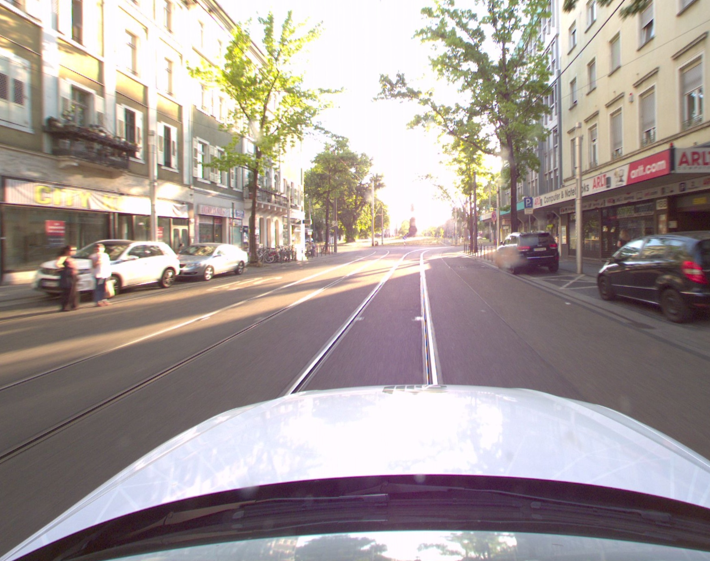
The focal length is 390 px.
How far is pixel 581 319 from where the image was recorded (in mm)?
6982

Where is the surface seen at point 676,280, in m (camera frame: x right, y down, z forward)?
(5.72, 0.04, 6.29)

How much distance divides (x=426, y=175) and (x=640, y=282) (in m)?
73.0

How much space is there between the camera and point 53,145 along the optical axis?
15.9m

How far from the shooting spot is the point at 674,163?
34.0 feet

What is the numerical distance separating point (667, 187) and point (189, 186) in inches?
940

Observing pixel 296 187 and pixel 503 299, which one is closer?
pixel 503 299

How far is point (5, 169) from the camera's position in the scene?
14.1 meters

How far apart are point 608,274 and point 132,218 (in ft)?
65.1

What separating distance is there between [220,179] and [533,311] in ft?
84.4

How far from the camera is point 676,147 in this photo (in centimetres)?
1025

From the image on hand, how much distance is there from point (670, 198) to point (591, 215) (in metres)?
10.6

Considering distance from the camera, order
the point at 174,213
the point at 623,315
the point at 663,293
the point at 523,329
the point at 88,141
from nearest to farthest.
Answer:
1. the point at 523,329
2. the point at 663,293
3. the point at 623,315
4. the point at 88,141
5. the point at 174,213

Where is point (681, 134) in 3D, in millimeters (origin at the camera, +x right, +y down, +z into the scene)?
(11614, -5054, 12034)

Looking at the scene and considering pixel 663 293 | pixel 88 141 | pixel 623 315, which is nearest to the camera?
pixel 663 293

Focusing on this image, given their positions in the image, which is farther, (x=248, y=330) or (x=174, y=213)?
(x=174, y=213)

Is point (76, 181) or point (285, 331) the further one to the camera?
point (76, 181)

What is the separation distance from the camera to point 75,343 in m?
6.83

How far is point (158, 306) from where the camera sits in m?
10.4

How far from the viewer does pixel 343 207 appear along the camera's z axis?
79061mm

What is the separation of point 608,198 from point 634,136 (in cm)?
335

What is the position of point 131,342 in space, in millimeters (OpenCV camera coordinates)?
(-3321, 882, 6643)

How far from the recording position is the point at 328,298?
34.3 feet
